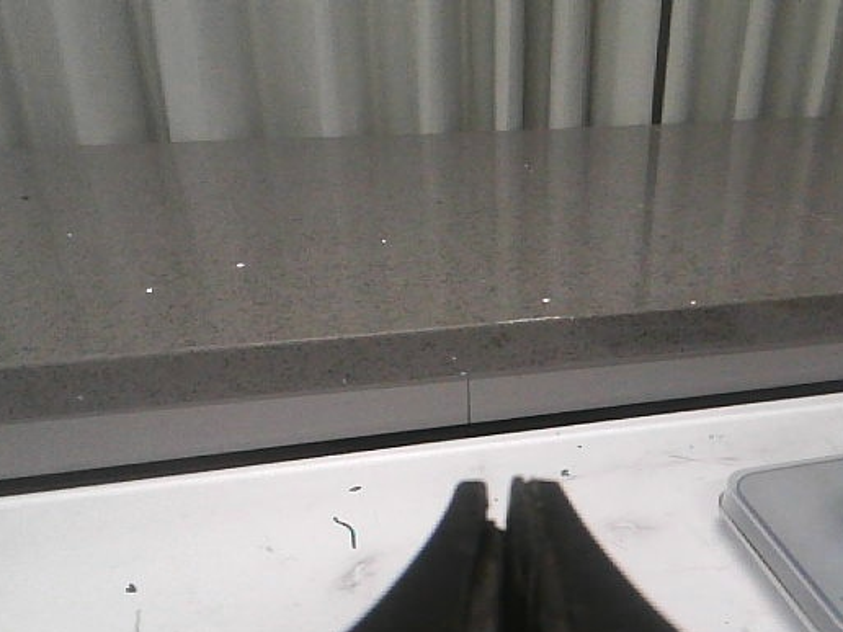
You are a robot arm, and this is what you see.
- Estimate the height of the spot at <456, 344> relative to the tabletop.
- about 8.0cm
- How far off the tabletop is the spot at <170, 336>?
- about 9.4cm
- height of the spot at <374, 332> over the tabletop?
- about 9.4cm
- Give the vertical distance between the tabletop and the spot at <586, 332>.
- about 8.0cm
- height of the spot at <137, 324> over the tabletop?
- about 9.5cm
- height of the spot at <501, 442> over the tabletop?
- about 0.0cm
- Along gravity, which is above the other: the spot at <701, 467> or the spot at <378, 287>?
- the spot at <378, 287>
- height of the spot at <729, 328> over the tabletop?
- about 7.2cm
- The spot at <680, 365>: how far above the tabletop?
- about 3.9cm
